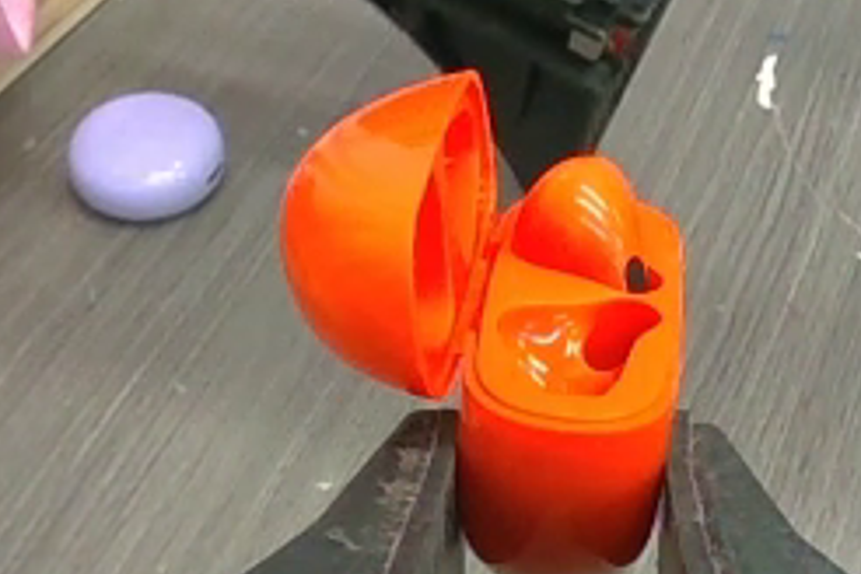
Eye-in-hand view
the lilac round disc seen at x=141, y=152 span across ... 4.6 cm
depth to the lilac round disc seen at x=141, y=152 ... 43.0 cm
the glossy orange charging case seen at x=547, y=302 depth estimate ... 13.7 cm
